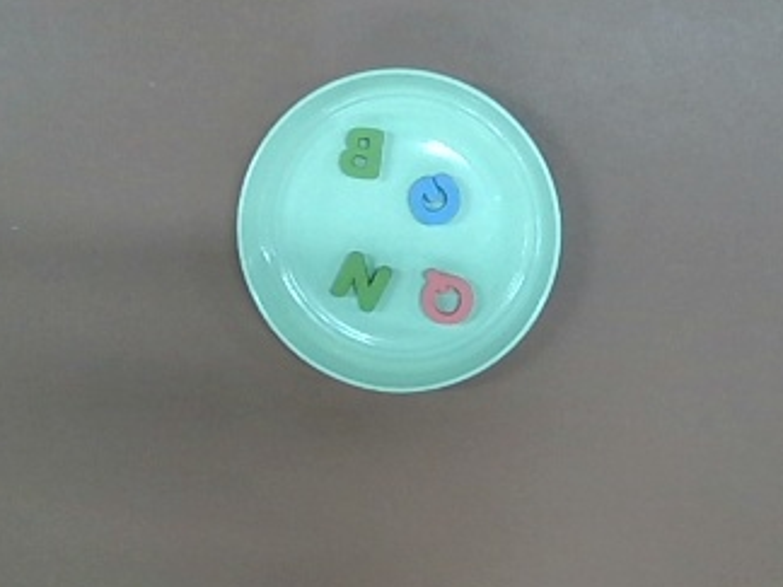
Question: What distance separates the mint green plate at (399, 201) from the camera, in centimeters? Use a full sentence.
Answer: In camera coordinates, the mint green plate at (399, 201) has a depth of 58.9 cm.

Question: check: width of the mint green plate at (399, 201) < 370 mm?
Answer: Yes.

